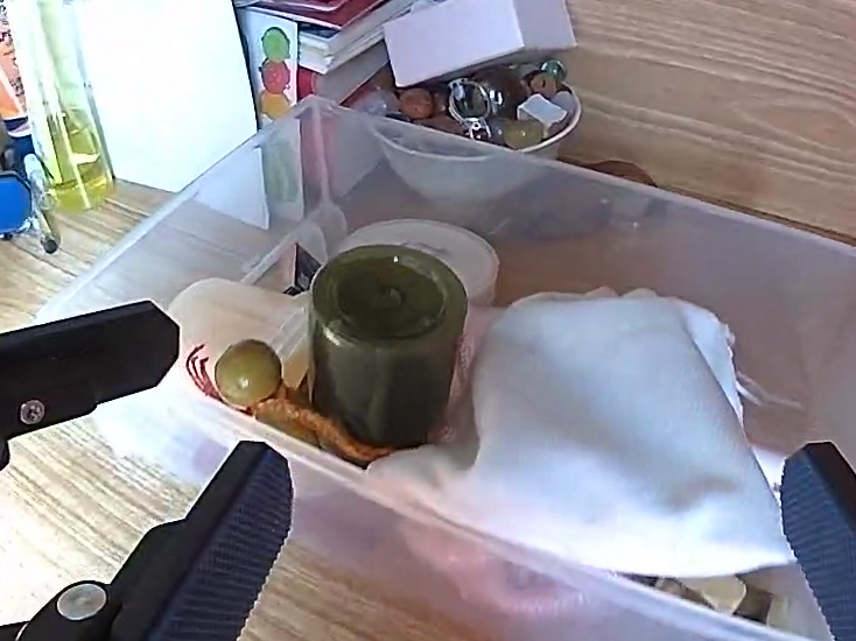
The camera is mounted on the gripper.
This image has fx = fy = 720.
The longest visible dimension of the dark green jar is 53 mm.
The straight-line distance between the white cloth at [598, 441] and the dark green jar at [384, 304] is 66 mm.
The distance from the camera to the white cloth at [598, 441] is 151 mm.
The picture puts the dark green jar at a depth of 181 mm.
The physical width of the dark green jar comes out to 37 mm.
